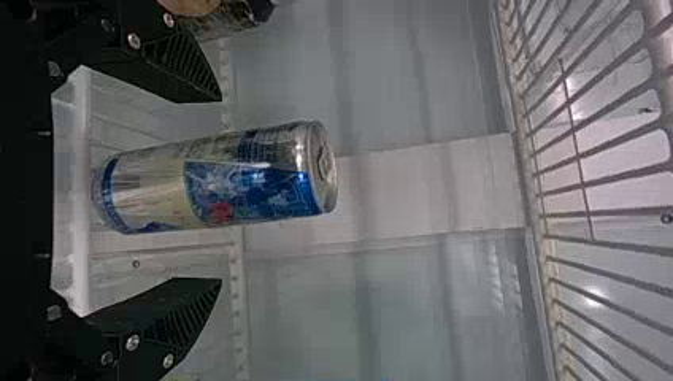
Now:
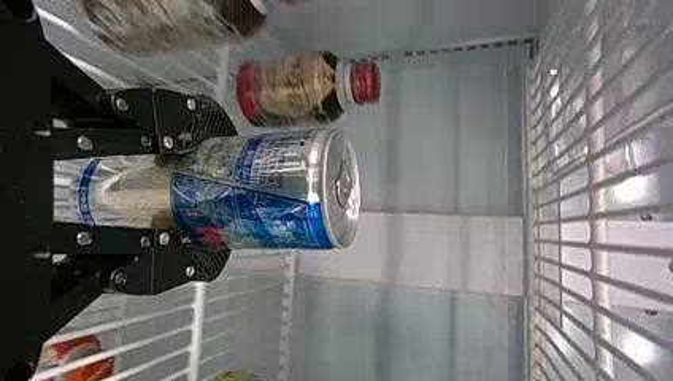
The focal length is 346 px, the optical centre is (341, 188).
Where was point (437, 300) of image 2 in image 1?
[422, 253]
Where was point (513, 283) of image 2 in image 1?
[510, 212]
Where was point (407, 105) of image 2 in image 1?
[354, 30]
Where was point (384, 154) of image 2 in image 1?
[336, 91]
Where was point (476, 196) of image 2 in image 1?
[451, 120]
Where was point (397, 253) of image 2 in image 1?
[368, 202]
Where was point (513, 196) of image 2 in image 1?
[493, 113]
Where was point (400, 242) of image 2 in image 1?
[370, 188]
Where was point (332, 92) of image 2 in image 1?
out of view
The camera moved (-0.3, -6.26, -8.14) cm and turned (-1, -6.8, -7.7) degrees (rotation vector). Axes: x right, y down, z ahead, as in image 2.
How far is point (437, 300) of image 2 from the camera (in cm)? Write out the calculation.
Match in image 1: (422, 253)
Lens distortion: small
Without the rotation = (422, 253) rotated by (1, 6.8, 7.7) degrees = (457, 262)
Shift in y = 262 - 300 = -38 px
Pixels from centre = 262 - 188 = 74 px
Depth = (focal length * move down - pixels from centre * move ahead) / shift = (346 * (-6.26) - 74 * (-8.14)) / (-38) = (-2165.96 - (-602.36)) / (-38) = -1563.6 / (-38) = 41.1 cm
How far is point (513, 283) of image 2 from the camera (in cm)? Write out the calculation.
Match in image 1: (510, 212)
Lens distortion: small
Without the rotation = (510, 212) rotated by (1, 6.8, 7.7) degrees = (559, 234)
Shift in y = 234 - 283 = -49 px
Pixels from centre = 234 - 188 = 46 px
Depth = (focal length * move down - pixels from centre * move ahead) / shift = (346 * (-6.26) - 46 * (-8.14)) / (-49) = (-2165.96 - (-374.44)) / (-49) = -1791.52 / (-49) = 36.6 cm
